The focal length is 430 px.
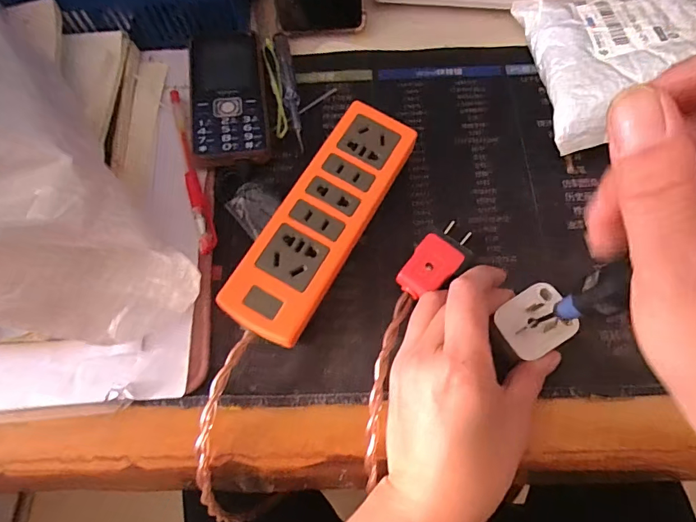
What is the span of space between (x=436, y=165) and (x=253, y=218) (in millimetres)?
144

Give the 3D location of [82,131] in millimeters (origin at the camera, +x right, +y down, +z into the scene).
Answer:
(-175, -86, 288)

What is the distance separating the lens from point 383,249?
1.000 ft

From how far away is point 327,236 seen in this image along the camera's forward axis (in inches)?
11.10

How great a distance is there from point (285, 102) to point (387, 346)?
22.1 centimetres

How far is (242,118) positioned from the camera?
0.33 m

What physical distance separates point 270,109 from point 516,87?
0.670 feet

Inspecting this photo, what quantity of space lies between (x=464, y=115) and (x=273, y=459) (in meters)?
0.29

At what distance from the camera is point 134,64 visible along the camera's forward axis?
1.223 feet

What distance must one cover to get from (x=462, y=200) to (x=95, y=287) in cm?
25.3

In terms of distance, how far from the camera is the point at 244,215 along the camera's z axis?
0.31 m

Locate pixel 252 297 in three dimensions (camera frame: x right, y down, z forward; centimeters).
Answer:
(-5.9, 2.2, 26.5)

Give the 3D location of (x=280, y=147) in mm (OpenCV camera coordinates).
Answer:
(-53, -91, 343)

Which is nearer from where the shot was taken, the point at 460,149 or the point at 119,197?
the point at 119,197

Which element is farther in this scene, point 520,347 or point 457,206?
point 457,206

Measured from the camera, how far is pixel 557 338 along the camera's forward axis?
10.14 inches

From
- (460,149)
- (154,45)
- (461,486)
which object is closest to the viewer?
(461,486)

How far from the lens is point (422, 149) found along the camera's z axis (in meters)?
0.34

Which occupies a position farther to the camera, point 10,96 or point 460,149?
point 460,149

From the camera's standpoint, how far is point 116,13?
36.3cm

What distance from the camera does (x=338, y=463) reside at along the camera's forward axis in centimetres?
26.2

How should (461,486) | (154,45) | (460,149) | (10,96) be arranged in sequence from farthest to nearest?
(154,45)
(460,149)
(10,96)
(461,486)

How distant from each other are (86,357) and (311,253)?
160mm
